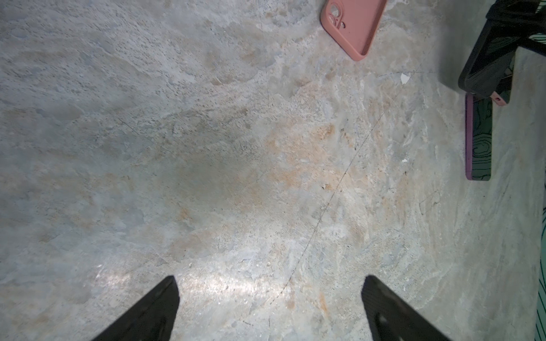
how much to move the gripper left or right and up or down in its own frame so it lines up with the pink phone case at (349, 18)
Right: 105 millimeters / up: 145 millimeters.
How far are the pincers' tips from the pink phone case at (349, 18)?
~293 millimeters.
